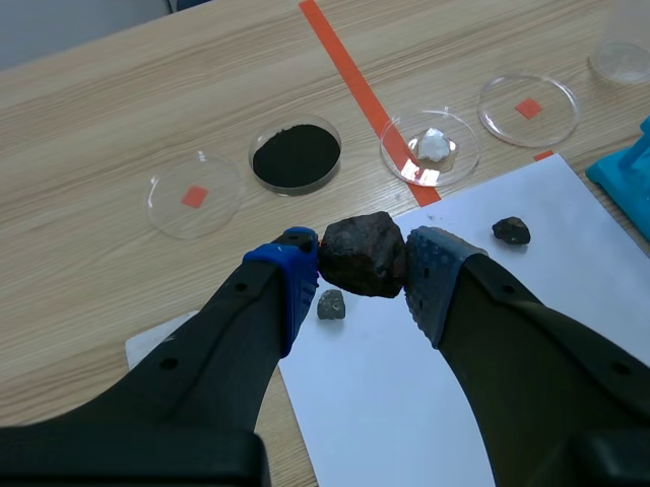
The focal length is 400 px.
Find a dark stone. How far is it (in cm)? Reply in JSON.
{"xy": [511, 231], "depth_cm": 31.1}
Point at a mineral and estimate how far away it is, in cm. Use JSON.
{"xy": [365, 255], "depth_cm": 13.8}
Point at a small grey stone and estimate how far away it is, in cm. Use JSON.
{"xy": [331, 304], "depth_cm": 29.4}
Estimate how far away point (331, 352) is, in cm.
29.8
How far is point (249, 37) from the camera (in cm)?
46.8
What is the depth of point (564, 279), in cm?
30.8
